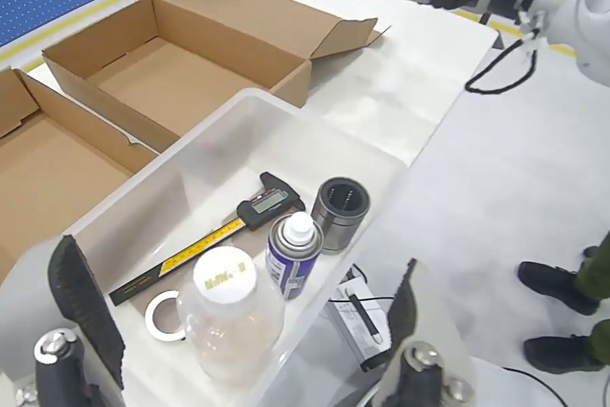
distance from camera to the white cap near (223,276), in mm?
~150 millimetres

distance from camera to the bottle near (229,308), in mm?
~151 millimetres

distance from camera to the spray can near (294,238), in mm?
~253 millimetres

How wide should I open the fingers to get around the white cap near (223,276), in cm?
~2.8 centimetres

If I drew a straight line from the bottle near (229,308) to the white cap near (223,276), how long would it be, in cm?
~1.5 centimetres

